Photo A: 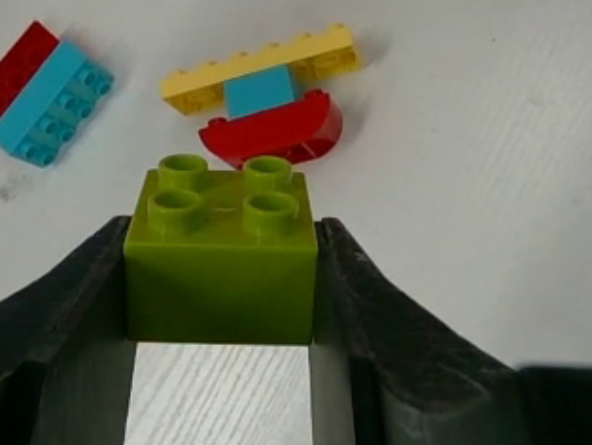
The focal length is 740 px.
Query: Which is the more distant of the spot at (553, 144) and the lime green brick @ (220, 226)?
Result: The spot at (553, 144)
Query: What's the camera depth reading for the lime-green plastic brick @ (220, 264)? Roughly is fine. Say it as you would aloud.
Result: Five inches
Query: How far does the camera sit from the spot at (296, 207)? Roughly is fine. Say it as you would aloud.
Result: Five inches
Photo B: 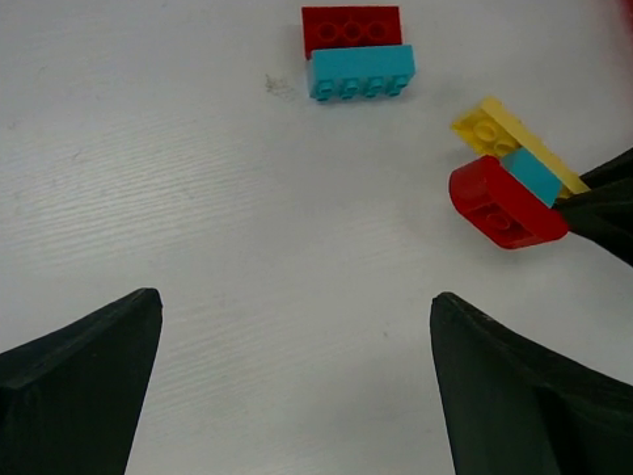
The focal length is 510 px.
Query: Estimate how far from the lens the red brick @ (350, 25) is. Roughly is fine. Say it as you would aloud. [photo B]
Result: Thirteen inches
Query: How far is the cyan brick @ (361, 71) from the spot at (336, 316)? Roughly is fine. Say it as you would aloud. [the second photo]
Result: Six inches
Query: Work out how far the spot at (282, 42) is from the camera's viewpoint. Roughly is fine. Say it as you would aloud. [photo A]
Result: Fifteen inches
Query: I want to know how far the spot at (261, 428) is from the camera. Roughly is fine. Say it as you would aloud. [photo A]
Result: Thirteen inches
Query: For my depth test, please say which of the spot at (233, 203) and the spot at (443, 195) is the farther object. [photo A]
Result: The spot at (443, 195)
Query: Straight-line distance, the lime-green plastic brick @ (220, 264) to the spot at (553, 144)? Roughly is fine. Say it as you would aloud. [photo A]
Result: Ten inches
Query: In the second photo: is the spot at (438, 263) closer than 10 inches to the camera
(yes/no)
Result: No
